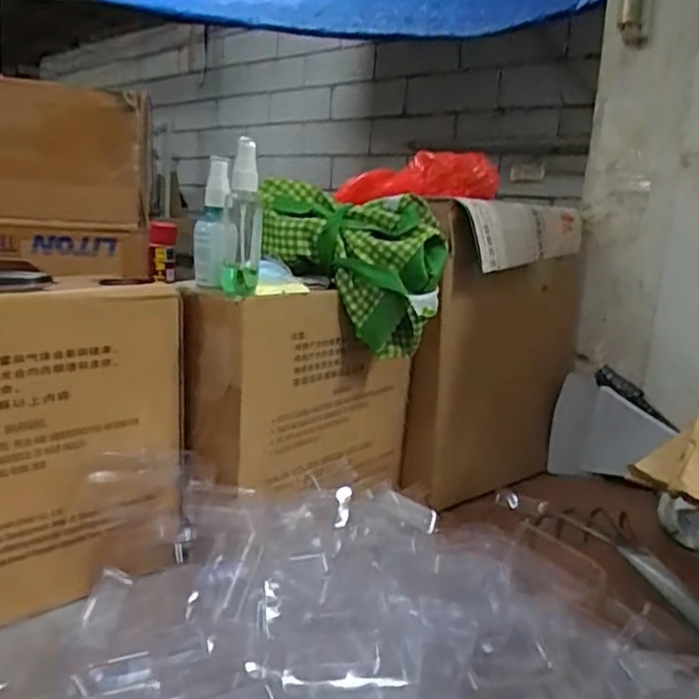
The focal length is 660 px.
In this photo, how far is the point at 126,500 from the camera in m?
0.606

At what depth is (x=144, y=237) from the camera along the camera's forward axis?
31.60 inches

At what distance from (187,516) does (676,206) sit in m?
0.766

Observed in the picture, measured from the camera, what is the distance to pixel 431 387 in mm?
807

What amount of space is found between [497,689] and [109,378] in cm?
39.6

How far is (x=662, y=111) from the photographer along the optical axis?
0.944m

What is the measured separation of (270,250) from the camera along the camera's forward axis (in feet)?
2.356

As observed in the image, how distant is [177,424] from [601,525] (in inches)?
19.51

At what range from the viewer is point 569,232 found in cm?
94.0

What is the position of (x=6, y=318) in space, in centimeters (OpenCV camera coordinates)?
(-26.3, -2.4, 50.7)

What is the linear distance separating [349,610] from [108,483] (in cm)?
25.9

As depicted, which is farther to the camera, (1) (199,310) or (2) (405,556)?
(1) (199,310)

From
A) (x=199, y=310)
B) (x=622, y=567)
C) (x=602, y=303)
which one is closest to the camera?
(x=199, y=310)

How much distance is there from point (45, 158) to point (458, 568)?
0.602 meters

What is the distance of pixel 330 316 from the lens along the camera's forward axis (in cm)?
67.4

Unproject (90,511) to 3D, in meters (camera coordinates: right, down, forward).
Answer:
(-0.229, 0.143, 0.586)

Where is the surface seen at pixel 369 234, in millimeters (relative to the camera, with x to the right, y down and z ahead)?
(20, -120, 687)

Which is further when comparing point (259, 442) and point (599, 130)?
point (599, 130)

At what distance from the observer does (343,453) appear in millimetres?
735

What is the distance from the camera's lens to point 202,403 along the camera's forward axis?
630 millimetres

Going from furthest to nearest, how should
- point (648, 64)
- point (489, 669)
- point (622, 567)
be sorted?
1. point (648, 64)
2. point (622, 567)
3. point (489, 669)

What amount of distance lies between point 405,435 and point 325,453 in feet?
0.516

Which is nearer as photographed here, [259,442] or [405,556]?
[405,556]
